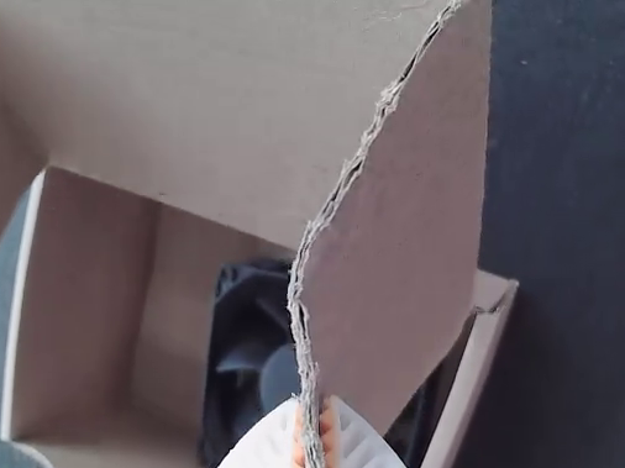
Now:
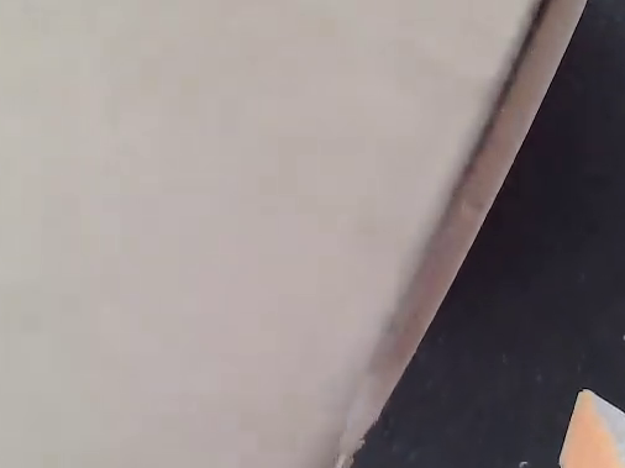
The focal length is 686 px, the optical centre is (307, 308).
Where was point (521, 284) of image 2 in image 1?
out of view
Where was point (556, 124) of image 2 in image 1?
[512, 402]
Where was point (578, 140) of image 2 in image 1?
[528, 412]
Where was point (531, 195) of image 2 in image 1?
[495, 453]
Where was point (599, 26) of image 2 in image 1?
[545, 324]
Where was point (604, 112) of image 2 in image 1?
[547, 390]
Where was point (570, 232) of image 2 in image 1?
out of view
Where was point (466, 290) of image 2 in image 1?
out of view
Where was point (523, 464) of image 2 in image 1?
out of view
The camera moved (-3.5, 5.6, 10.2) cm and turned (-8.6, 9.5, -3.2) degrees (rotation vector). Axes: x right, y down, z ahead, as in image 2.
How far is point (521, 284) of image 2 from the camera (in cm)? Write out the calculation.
In image 1: out of view, so can't triangulate
Depth by eye ~ 19.7 cm
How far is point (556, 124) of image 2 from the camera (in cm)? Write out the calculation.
In image 1: (512, 402)
Lens distortion: too large to triangulate
Depth by eye ~ 18.2 cm
